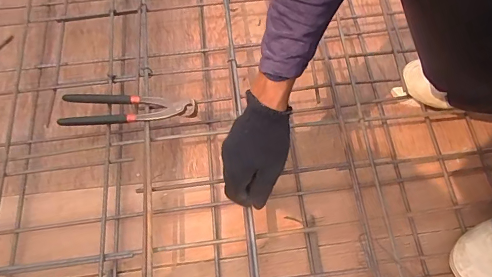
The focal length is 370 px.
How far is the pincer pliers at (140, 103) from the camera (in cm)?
59.2
